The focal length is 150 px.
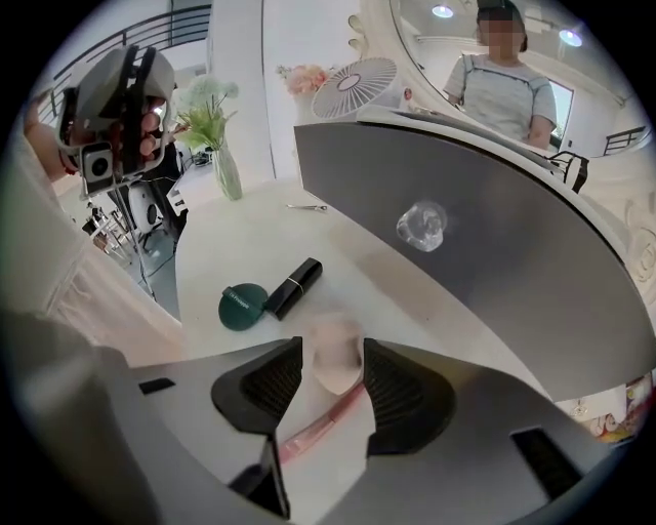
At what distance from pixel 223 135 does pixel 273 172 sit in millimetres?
759

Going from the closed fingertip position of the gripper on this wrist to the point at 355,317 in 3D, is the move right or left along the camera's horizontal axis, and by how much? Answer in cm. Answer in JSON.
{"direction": "right", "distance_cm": 3.1}

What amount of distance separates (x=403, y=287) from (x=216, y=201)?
0.482 metres

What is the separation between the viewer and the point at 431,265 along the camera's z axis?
6.5 cm

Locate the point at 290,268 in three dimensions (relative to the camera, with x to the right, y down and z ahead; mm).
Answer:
(-50, 5, 188)

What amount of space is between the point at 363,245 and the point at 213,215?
33.4cm

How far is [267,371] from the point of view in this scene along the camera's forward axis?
0.066 m

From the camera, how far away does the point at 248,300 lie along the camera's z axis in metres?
0.140

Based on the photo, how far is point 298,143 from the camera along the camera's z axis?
10.6 cm

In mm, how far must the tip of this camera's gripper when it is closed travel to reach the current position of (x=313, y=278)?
72

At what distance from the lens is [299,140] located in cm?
10.3

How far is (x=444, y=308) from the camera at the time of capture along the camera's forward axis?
14.9 cm

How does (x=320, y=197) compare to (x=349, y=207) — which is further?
(x=320, y=197)

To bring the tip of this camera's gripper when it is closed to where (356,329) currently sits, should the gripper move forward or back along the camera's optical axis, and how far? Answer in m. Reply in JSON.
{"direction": "forward", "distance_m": 0.030}

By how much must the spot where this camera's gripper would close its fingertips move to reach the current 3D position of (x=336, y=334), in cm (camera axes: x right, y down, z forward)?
(1.2, 1.1, 2.7)

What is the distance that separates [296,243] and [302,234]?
0.024 metres

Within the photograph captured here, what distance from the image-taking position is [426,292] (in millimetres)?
164

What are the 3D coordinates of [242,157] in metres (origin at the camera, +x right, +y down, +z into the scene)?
(-0.525, -0.635, 0.739)

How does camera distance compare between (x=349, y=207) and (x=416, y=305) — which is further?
(x=416, y=305)

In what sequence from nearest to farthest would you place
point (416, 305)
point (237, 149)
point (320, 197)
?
1. point (320, 197)
2. point (416, 305)
3. point (237, 149)

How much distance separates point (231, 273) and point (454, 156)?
22.9 centimetres

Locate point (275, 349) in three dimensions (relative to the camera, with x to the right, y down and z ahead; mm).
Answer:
(-35, 53, 86)

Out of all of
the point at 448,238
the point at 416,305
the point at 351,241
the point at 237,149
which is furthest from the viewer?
the point at 237,149

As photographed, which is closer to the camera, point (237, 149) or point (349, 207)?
point (349, 207)

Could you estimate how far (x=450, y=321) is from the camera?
138 mm

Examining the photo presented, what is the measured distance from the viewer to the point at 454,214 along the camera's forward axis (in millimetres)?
46

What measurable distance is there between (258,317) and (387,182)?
0.149 m
